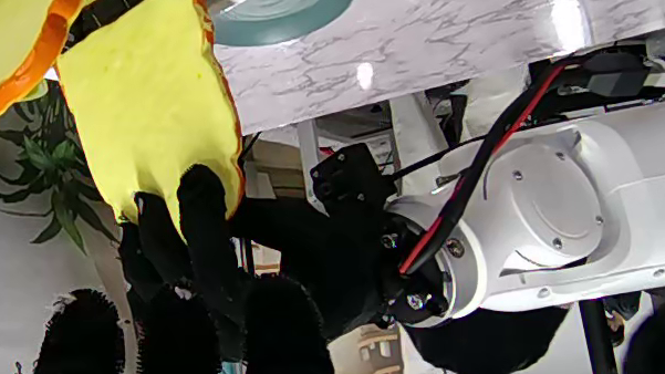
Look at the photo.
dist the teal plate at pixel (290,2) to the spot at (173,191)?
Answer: 43.1 cm
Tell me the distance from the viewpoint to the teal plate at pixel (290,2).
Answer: 67.7 cm
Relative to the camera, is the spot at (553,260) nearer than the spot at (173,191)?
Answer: no
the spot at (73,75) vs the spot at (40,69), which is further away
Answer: the spot at (73,75)
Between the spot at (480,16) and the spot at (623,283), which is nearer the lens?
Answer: the spot at (623,283)
